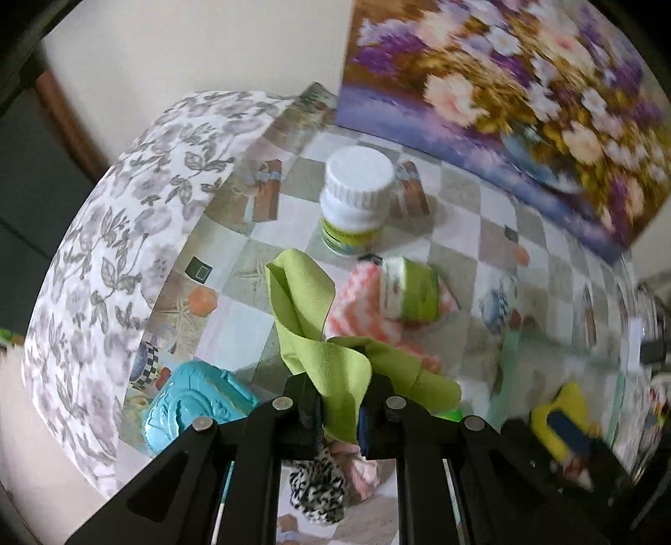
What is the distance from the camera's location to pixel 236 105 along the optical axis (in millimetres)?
351

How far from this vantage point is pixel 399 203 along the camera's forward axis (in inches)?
11.16

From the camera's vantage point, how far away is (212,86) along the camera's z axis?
372 mm

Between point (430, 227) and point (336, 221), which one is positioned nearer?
point (336, 221)

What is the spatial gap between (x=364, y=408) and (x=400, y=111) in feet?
1.154

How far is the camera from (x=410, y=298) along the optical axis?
0.184 metres

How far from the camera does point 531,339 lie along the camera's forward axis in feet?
0.720

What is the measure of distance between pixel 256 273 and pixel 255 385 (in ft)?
0.355

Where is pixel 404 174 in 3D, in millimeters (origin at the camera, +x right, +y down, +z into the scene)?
(90, -147, 301)

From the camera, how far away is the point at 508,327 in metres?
0.238

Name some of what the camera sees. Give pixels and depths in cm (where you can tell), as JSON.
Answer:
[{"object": "teal toy case", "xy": [189, 411], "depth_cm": 12.2}, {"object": "white bottle", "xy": [357, 201], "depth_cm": 17.3}, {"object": "pink-and-white towel", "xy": [365, 310], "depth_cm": 19.2}, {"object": "flower painting", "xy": [524, 92]}, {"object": "worktop", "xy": [461, 201], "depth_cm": 29.1}, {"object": "green cloth", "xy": [331, 356], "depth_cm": 9.7}]

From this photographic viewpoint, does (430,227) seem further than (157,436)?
Yes

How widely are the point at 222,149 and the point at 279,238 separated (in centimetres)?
18.8

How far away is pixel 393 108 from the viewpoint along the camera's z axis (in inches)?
11.04

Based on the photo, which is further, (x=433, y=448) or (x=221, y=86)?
(x=221, y=86)

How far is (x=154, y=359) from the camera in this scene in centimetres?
20.2

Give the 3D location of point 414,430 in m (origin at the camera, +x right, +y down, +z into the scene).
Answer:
(0.025, 0.044, 0.068)

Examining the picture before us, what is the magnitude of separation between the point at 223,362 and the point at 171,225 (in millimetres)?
181
